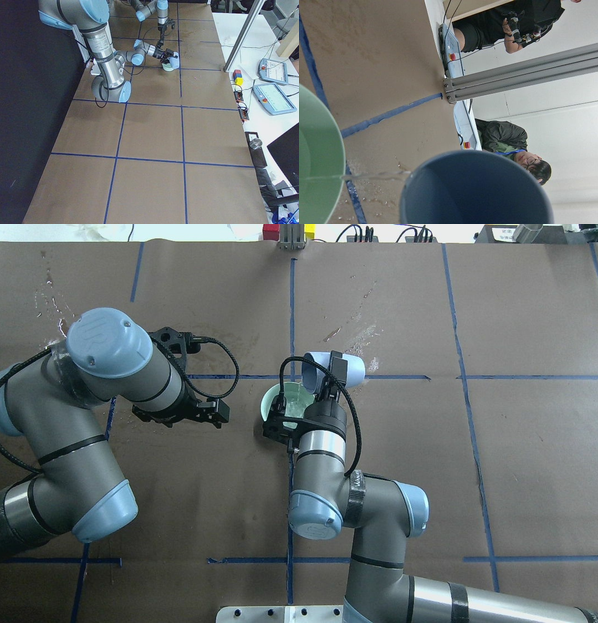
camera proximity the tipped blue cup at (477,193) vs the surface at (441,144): tipped blue cup at (477,193)
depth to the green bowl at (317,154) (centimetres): 18.2
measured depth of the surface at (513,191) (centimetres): 16.1
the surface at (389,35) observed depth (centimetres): 37.7
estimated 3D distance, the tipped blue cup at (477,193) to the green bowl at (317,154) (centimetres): 13.6
